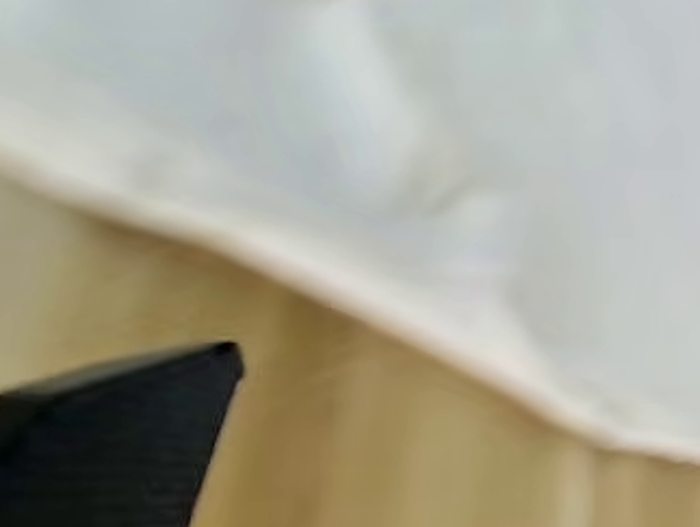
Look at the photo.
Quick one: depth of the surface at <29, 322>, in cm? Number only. 17.1
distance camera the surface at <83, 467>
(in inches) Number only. 2.6
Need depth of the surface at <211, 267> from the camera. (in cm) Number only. 19.1
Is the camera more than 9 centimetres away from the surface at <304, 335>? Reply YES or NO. YES.
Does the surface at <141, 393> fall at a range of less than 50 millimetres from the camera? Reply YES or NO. NO.
